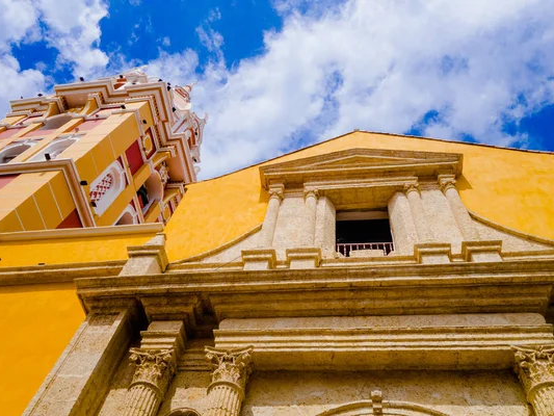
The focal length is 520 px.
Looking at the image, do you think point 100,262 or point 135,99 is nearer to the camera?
point 100,262

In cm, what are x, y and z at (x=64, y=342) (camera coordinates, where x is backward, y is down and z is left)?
(-785, 206, 324)

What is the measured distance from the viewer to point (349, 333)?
6.62 m

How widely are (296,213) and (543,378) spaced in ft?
17.4

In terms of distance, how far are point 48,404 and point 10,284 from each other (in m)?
4.11

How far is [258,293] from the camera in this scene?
7.22m

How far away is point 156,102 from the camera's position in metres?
23.2

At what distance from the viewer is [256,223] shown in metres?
10.1

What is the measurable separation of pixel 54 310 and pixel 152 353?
285cm

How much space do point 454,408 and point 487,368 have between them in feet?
2.41

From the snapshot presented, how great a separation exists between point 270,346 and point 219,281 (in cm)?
122

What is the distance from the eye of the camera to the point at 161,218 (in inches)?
935

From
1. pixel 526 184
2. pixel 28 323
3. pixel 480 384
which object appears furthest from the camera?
pixel 526 184

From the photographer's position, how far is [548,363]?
5850 millimetres

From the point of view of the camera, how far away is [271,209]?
1010 cm

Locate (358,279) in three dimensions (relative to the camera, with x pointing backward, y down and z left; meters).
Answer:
(-6.96, 0.95, -1.09)

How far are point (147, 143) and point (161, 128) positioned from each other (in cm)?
183

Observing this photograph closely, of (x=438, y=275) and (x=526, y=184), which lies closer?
(x=438, y=275)

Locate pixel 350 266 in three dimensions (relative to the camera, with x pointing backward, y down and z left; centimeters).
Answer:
(-743, 84, -105)

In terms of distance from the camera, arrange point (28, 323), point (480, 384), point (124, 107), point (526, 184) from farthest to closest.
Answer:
1. point (124, 107)
2. point (526, 184)
3. point (28, 323)
4. point (480, 384)

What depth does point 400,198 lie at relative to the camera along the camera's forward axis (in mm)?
10113

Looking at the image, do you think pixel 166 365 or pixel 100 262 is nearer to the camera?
pixel 166 365

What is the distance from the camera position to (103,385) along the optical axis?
6.59 meters
